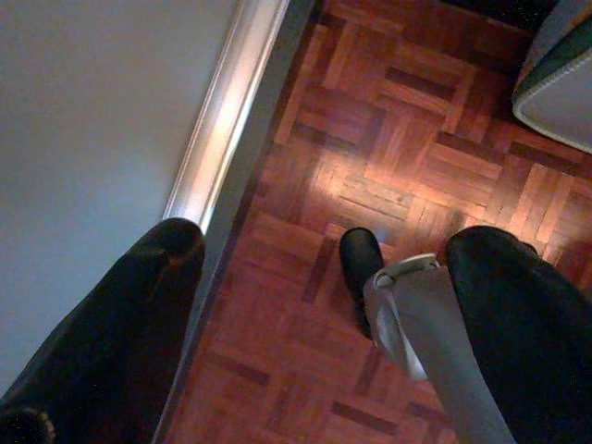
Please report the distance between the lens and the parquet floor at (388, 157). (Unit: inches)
25.3 inches.
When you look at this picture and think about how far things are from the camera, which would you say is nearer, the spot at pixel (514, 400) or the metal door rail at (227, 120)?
The spot at pixel (514, 400).
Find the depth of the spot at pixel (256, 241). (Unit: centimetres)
65.1 centimetres.
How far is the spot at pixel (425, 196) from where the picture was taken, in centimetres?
64.2 centimetres.
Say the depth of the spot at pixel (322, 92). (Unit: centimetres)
64.0 centimetres.
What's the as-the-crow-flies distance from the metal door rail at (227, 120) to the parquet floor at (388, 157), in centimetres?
28.1 centimetres.
